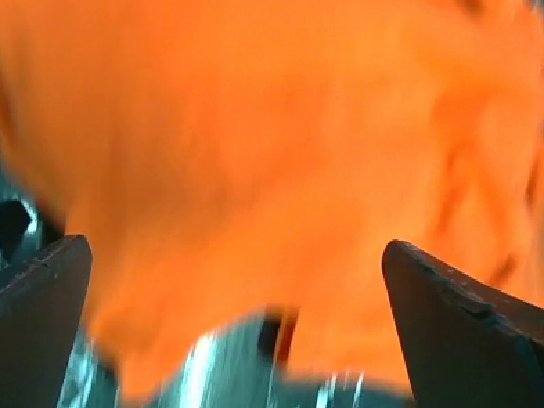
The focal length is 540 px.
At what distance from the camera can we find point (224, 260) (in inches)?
7.91

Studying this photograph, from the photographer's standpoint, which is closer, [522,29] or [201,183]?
[201,183]

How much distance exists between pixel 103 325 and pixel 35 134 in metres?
0.068

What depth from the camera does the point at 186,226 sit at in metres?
0.191

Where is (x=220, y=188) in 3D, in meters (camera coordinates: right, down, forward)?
(-0.019, -0.006, 0.193)

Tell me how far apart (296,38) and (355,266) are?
9.4 centimetres

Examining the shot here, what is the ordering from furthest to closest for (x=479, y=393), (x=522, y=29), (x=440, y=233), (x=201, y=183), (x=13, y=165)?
(x=522, y=29), (x=440, y=233), (x=201, y=183), (x=13, y=165), (x=479, y=393)

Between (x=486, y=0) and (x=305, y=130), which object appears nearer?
(x=305, y=130)

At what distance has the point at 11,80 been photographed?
0.524ft

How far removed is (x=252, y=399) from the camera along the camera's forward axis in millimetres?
240

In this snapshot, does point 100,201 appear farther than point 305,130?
No

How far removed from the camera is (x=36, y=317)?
0.109 m

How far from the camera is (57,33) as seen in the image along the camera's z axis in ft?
0.527

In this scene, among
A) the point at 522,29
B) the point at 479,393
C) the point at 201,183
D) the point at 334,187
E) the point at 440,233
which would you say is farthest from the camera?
the point at 522,29

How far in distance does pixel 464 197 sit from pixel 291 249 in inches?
3.72

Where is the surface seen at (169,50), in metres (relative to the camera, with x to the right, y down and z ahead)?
(-0.034, -0.052, 0.178)

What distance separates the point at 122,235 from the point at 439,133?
148 mm

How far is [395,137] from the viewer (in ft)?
0.756

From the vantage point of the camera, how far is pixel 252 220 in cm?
20.1

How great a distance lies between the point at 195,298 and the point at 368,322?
0.276 ft

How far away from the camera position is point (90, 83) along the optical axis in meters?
0.168

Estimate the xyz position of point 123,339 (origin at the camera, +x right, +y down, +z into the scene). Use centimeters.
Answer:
(-5.1, 4.7, 18.6)

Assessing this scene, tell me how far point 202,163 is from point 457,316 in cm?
11.0
